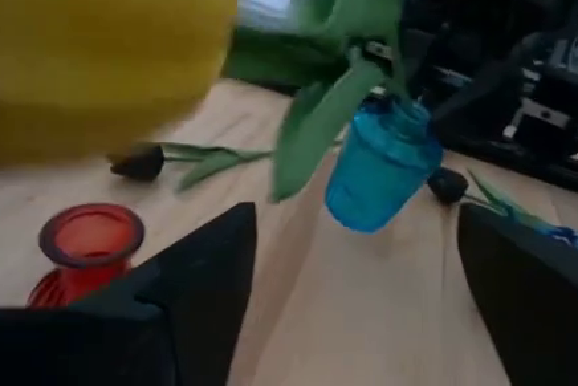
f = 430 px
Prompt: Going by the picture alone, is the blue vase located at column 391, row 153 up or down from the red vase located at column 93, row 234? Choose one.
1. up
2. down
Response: 1

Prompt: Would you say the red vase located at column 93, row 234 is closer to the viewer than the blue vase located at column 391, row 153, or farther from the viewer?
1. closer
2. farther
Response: 1

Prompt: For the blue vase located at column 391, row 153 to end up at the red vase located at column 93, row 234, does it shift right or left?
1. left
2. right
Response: 1

